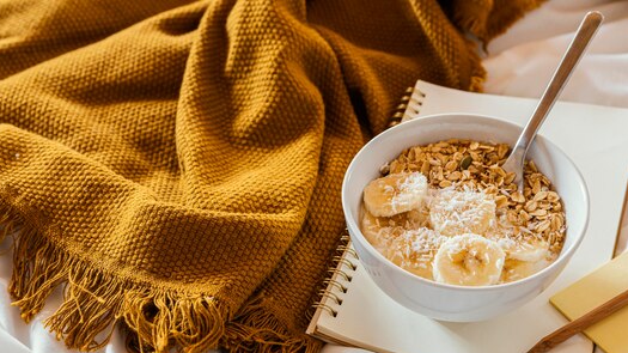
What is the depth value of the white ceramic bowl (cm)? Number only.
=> 58.4
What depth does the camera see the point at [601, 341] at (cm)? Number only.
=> 61.8
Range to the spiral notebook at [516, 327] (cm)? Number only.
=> 63.1
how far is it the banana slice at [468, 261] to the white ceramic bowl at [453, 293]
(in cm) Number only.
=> 2.1
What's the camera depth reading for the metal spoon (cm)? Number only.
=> 64.5
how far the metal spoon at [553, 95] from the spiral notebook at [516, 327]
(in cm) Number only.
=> 13.4
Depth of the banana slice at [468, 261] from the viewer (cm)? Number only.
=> 59.5
